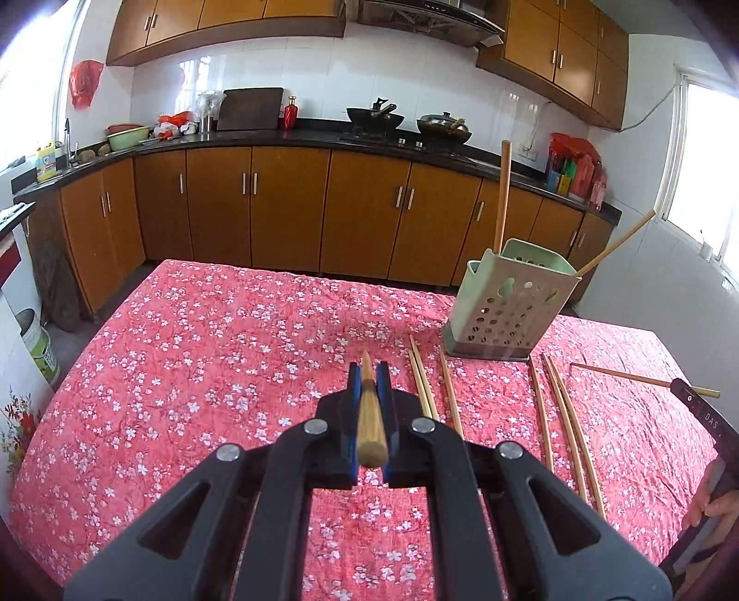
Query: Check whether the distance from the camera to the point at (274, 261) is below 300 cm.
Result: yes
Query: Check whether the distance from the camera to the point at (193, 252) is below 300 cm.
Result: yes
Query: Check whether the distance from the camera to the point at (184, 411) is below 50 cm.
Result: yes
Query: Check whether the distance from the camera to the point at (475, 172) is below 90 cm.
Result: no
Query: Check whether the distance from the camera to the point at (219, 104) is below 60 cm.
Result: no
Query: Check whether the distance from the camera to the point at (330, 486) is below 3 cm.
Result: no
